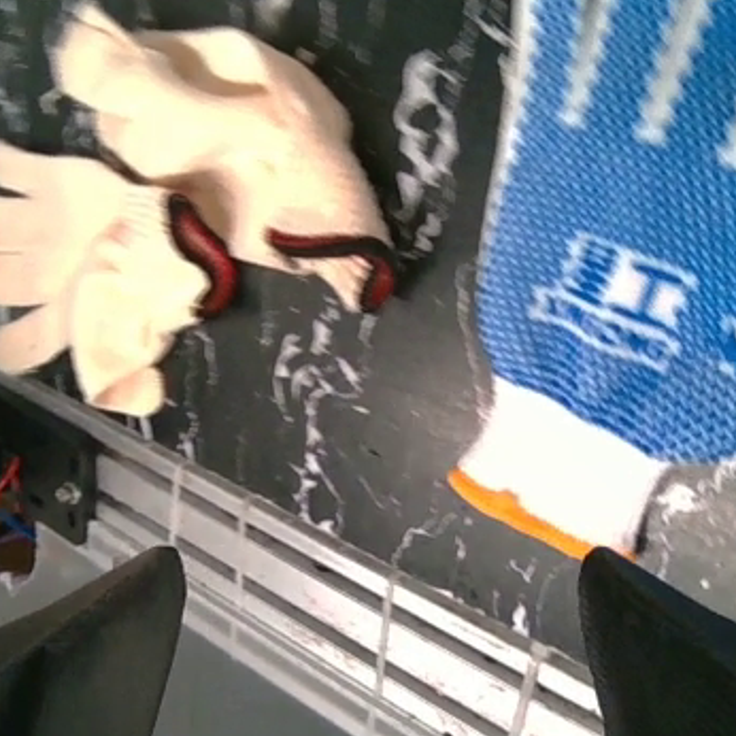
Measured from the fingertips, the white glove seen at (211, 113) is 241 mm away.
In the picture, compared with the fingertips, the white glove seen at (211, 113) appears higher.
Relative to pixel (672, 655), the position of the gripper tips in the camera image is higher.
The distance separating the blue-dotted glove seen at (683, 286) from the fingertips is 159 mm.
